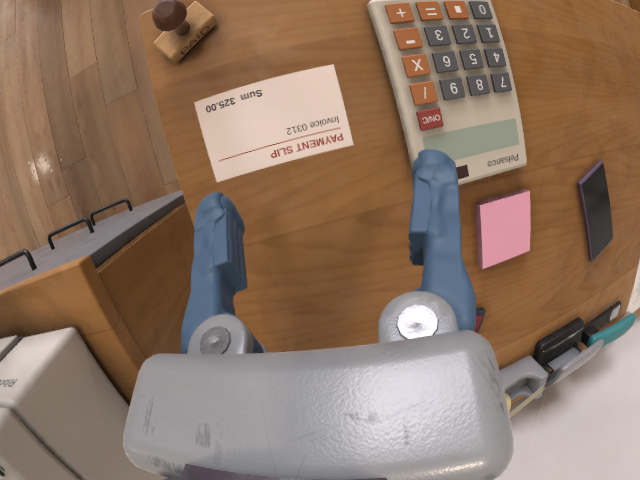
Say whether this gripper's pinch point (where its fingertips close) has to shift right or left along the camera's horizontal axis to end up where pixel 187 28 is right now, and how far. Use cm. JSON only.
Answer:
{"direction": "left", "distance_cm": 10.9}

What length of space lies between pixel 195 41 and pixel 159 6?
6.1cm

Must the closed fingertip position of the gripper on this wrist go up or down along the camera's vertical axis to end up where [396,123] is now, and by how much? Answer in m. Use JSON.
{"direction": "up", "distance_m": 0.088}

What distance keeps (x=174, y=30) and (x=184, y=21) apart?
1.1cm

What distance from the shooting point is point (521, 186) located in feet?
0.983

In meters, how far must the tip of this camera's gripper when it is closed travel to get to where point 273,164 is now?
0.155

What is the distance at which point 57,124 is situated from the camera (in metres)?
0.809

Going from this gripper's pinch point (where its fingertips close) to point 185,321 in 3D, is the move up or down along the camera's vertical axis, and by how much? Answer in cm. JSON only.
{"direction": "down", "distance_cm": 4.4}

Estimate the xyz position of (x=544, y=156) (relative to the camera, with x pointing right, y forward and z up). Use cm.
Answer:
(26.8, 29.1, 10.0)

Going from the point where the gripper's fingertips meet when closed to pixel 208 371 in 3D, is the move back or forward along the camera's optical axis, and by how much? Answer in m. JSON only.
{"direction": "back", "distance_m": 0.070}

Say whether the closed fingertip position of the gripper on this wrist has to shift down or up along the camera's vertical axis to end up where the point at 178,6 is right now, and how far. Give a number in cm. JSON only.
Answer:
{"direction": "up", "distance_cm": 14.4}

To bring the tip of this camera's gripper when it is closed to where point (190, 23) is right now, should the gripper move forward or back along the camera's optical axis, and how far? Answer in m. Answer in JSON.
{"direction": "forward", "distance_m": 0.075}

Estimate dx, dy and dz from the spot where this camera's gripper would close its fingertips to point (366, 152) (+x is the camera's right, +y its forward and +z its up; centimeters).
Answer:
(4.2, 14.9, 6.0)

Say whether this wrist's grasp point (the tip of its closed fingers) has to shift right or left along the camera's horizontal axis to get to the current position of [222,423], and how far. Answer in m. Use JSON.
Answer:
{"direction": "left", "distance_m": 0.017}

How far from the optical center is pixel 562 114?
0.276 m

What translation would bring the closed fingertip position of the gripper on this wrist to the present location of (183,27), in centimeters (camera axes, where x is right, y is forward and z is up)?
(-10.9, 6.6, 14.9)

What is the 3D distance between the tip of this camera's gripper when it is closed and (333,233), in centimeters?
17.1

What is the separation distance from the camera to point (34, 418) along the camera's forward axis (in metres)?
0.157

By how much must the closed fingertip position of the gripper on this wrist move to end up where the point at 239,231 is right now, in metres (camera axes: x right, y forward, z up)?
(-0.033, 0.001, -0.016)

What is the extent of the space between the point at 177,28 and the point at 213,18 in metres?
0.034
